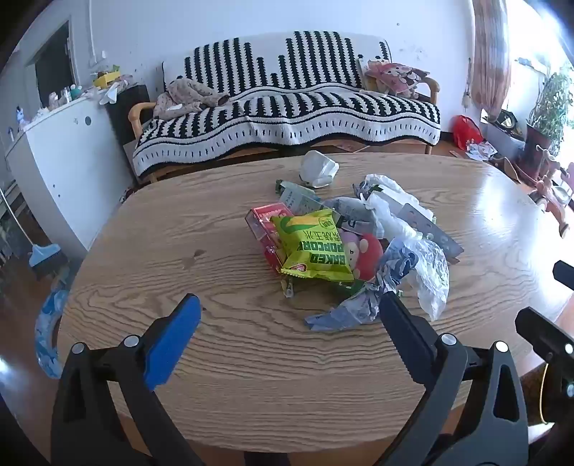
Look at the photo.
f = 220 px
Say which is more distant from the camera: the spot at x=466, y=137 or the spot at x=268, y=71. The spot at x=466, y=137 is farther.
What's the distance to the spot at x=213, y=212 from the camera position (cm)? About 38.1cm.
How far back from the lens is the spot at x=172, y=400 (cm)? The spot at x=172, y=400 sits about 15.9cm away.
please estimate depth for the spot at x=116, y=203
(Unit: cm) Approximately 118.8cm.
